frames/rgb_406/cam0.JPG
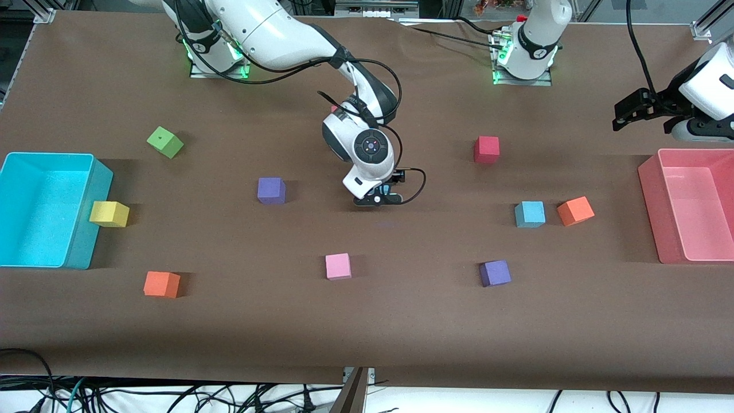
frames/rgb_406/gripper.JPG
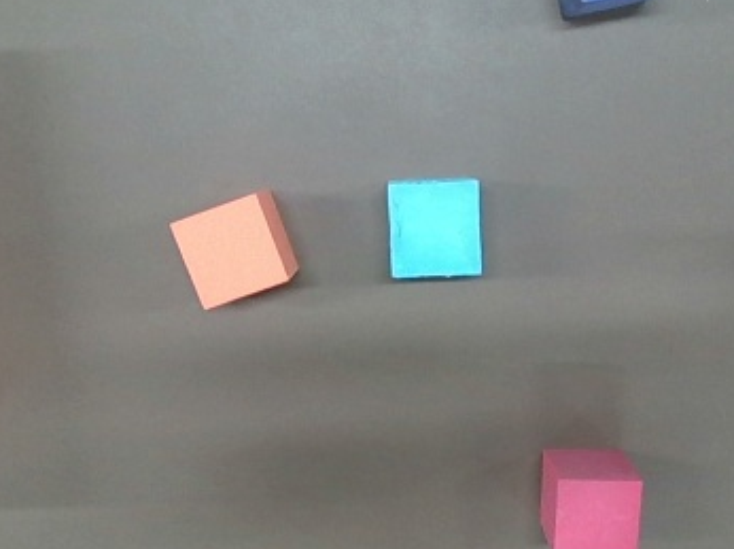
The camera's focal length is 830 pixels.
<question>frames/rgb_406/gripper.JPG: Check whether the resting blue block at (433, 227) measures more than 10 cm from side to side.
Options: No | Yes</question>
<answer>No</answer>
